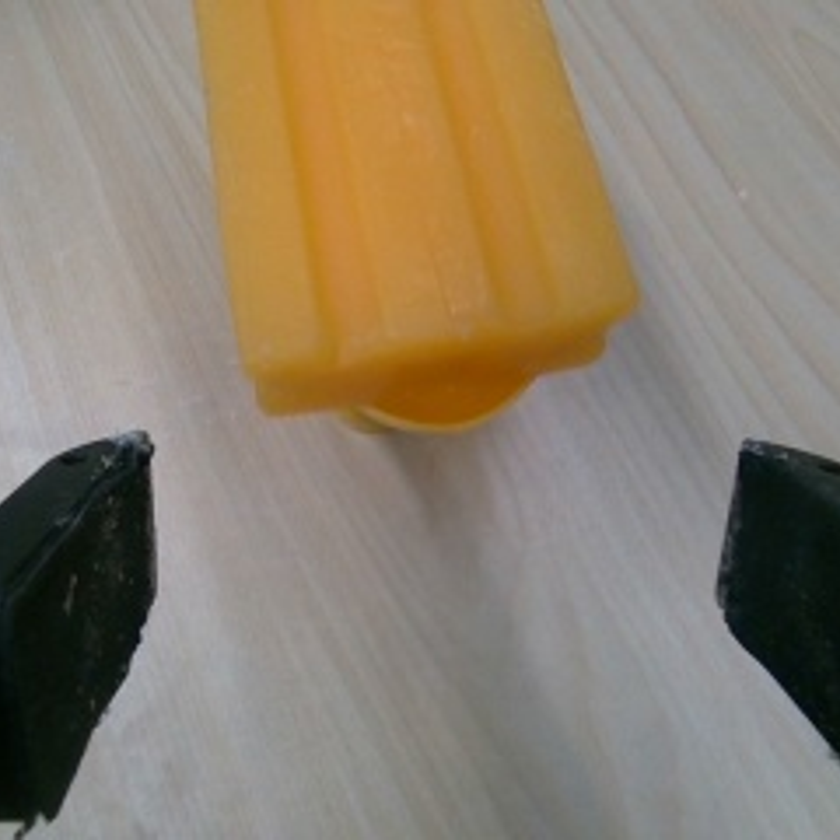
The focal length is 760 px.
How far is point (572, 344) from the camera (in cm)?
13.9
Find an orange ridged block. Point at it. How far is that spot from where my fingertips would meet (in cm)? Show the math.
Where the fingertips would meet: at (423, 463), depth ≈ 11.2 cm
Orange ridged block: at (428, 267), depth ≈ 13.6 cm
Forward = object depth - fingertip depth = 13.6 - 11.2 = 2.4 cm
Right of the fingertips ≈ 0.3 cm
Down from the fingertips ≈ -3.4 cm
Distance = √(forward² + right² + down²) = √(2.4² + 0.3² + (-3.4)²) = 4.2 cm
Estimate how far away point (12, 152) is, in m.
0.252
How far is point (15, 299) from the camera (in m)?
0.234
